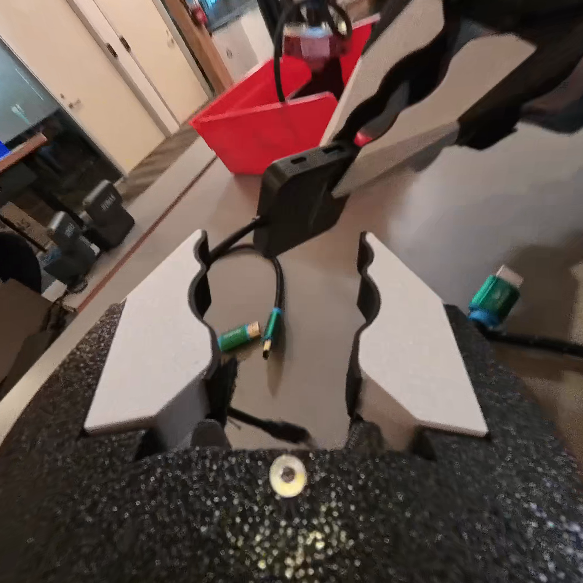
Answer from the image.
distance from camera to the surface at column 207, row 135	44.3 centimetres
the larger green HDMI plug @ column 497, row 293 depth estimate	18.4 centimetres
measured depth of the surface at column 37, row 308	47.5 centimetres
the short green plug @ column 239, row 334 camera distance	26.2 centimetres
the switch @ column 298, row 202 camera depth	15.1 centimetres
distance the surface at column 218, row 81 to the surface at column 40, row 374	383.1 centimetres
